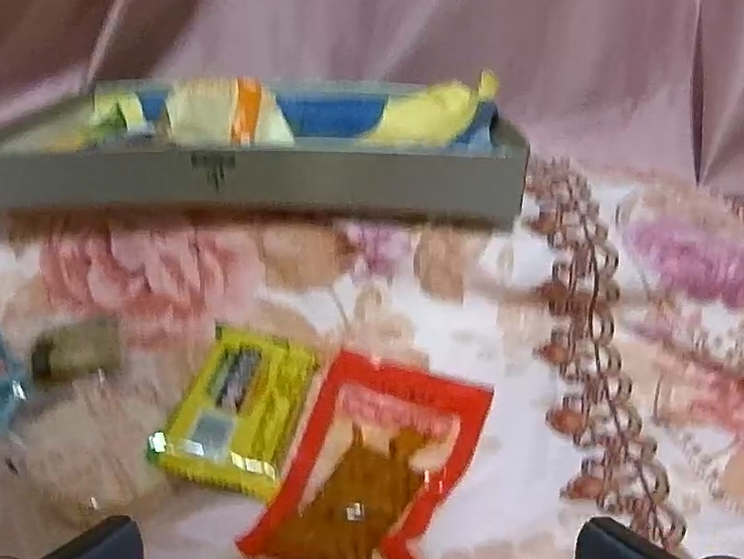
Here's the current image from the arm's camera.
From the camera's view, does putting your hand on the right side of the yellow-green packet at [240, 411] and pushing move the yellow-green packet at [240, 411] toward the red packet at [368, 475]?
no
If this image had been mistakenly mirrored left-to-right, on which side of the red packet at [368, 475] would the yellow-green packet at [240, 411] appear, left or right?
right
If air were blown at the grey tray at [227, 182] from the photo's middle outward, which way would the grey tray at [227, 182] be pushed, left or right?
left
